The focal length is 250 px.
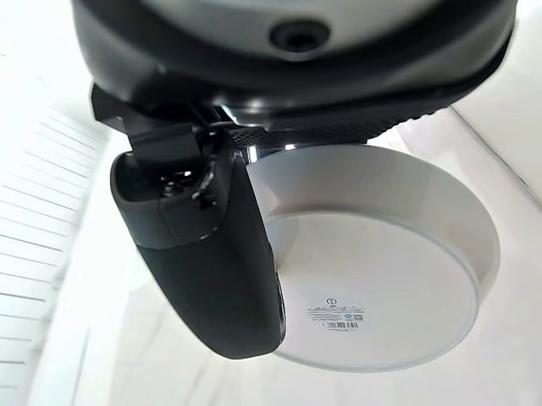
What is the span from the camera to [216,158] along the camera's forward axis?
0.059 metres

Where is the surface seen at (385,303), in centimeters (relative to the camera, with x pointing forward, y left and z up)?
(12.9, -5.9, -4.6)

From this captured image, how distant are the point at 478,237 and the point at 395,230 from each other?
0.050m

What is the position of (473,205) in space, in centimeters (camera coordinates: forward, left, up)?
(12.3, -9.8, 0.4)

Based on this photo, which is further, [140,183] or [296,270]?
[296,270]

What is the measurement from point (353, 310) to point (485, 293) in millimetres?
63

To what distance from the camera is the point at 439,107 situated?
60mm

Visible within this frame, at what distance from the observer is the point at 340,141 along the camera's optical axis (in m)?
0.098

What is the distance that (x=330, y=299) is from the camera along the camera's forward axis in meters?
0.134

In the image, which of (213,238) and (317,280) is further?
(317,280)

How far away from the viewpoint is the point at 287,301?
0.460 ft

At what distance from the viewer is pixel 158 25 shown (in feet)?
0.140

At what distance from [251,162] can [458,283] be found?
110mm

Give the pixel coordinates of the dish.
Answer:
(381, 280)

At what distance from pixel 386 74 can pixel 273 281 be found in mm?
65

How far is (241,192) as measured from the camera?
2.59 inches

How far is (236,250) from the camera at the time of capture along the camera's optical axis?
66mm

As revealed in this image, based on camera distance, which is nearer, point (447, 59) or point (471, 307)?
point (447, 59)
